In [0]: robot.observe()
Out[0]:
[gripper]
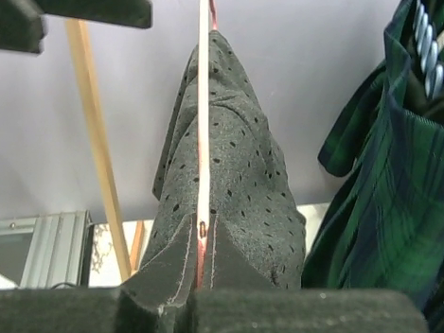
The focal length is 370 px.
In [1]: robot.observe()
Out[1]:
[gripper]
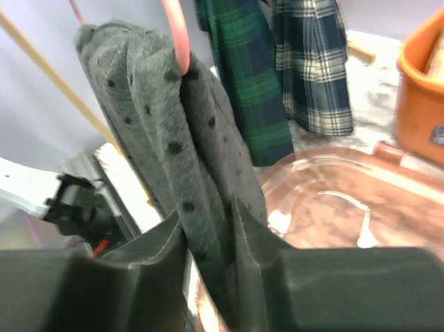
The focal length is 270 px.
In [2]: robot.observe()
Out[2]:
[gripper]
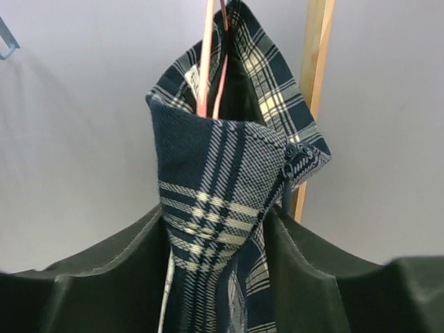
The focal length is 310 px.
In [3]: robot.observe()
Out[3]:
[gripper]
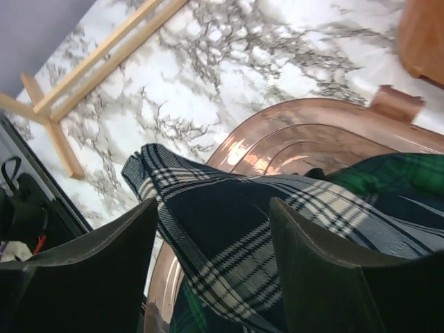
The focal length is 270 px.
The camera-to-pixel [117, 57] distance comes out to 47.3 cm.
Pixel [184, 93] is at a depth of 43.0 cm.
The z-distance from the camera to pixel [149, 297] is 24.6 cm.
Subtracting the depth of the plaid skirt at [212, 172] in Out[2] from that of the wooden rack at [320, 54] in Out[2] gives 19.9 cm.
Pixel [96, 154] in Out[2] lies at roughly 50.4 cm from the camera.
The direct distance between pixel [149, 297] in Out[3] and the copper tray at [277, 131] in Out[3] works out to 19.6 cm.
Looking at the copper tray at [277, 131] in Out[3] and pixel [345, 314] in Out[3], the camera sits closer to pixel [345, 314] in Out[3].
